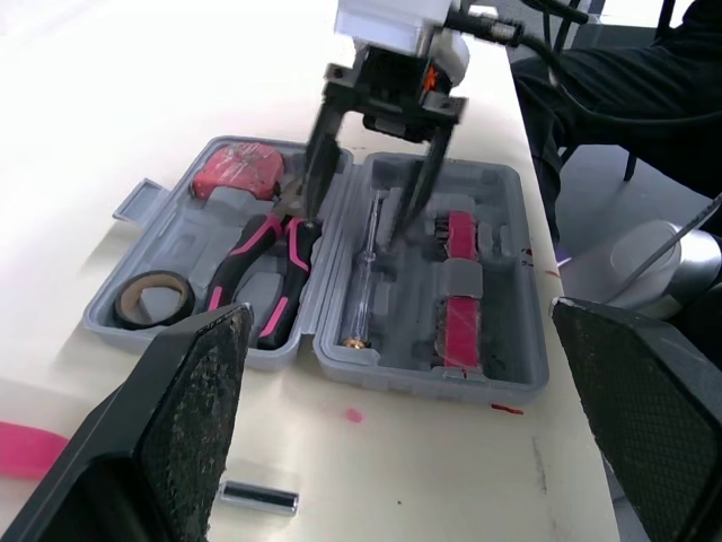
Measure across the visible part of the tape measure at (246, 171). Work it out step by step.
Physical size: about 5.9 cm
Endpoints: (200, 170), (283, 172)
Size in the image = sqrt((283 - 200)^2 + (172 - 170)^2) = 83 px
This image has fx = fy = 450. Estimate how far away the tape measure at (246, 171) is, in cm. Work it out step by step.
Depth = focal length * physical size / size in the image = 450 * 5.9 / 83 = 32.0 cm
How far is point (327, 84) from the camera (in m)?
0.229
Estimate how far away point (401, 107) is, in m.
0.224
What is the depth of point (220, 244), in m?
0.272
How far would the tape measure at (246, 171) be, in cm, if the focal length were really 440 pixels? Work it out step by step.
Depth = focal length * physical size / size in the image = 440 * 5.9 / 83 = 31.3 cm
